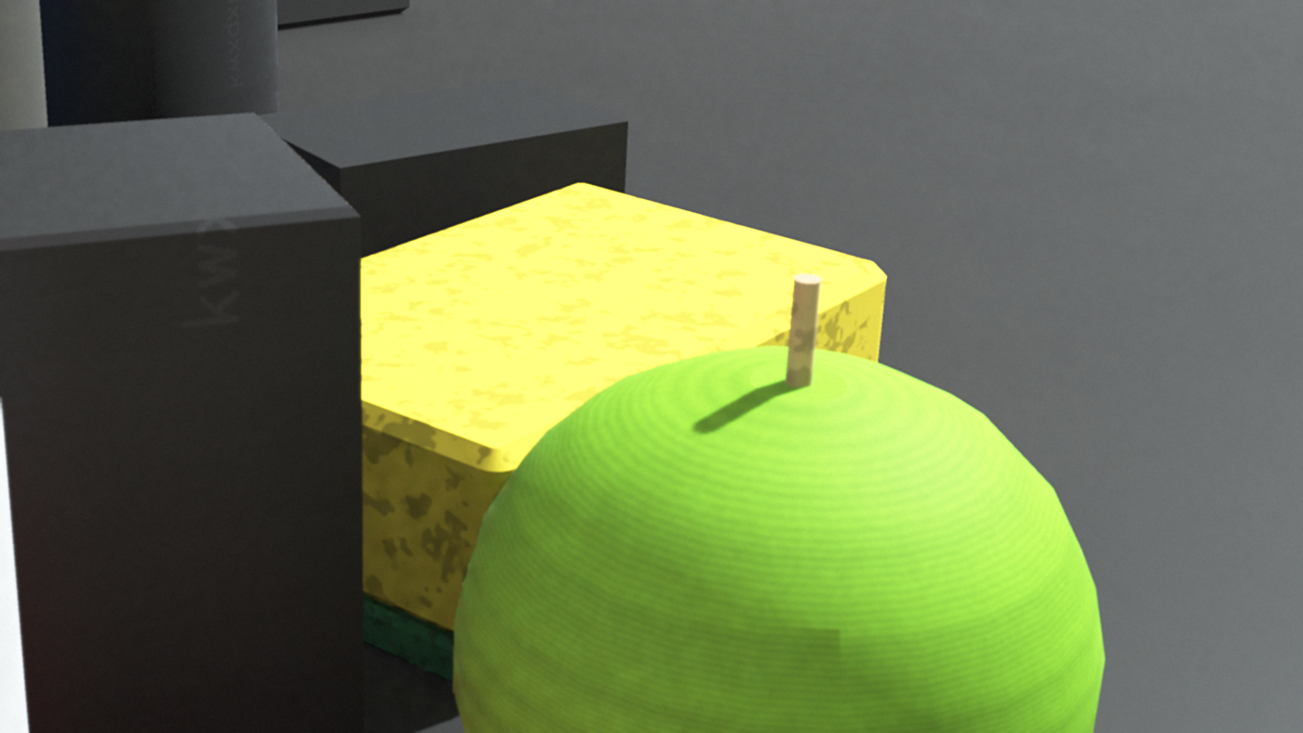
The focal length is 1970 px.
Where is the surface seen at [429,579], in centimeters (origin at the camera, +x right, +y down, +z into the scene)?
(-2.6, 2.5, 23.3)

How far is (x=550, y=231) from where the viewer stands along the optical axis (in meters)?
0.29

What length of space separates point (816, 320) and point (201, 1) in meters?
0.25

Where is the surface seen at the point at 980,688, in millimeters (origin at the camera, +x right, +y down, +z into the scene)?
(28, 27, 165)

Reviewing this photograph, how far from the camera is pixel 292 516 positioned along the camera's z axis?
0.600 feet

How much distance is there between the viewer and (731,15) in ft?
1.92

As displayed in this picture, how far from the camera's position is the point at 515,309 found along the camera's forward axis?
263mm

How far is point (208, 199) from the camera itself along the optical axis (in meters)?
0.17

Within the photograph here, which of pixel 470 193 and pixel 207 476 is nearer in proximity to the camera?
pixel 207 476

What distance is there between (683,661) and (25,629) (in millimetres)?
60

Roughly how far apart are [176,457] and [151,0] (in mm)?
231

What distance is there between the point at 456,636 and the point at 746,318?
9.1 centimetres

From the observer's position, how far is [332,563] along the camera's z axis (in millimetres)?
187

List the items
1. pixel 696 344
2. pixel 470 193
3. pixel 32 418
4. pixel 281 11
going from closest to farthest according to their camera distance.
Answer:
pixel 32 418, pixel 696 344, pixel 470 193, pixel 281 11

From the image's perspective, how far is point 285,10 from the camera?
53.7 cm

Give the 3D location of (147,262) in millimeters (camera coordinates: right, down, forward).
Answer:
(-43, -9, 168)

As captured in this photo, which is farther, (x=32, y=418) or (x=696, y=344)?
(x=696, y=344)

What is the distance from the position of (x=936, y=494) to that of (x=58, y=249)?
7.7cm

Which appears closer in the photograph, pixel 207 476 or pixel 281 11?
pixel 207 476

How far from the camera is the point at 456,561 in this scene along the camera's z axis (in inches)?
9.01

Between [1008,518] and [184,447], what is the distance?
0.07m

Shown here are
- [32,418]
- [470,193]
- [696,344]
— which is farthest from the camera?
[470,193]

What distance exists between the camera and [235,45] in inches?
15.86
